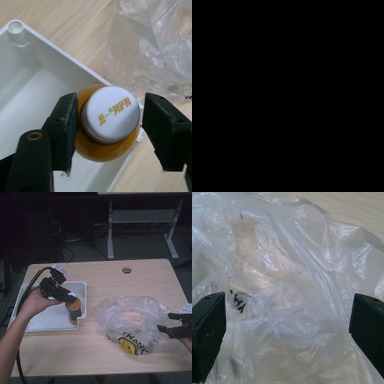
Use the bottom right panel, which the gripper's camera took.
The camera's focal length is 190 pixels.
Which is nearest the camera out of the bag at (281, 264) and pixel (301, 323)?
pixel (301, 323)
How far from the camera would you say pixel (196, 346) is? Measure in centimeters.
approx. 6.3 centimeters
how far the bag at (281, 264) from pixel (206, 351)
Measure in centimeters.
approx. 15.4 centimeters
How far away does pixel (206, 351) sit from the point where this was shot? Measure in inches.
approx. 2.8 inches
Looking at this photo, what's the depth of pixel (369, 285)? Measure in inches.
approx. 7.3 inches
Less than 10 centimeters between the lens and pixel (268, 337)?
no
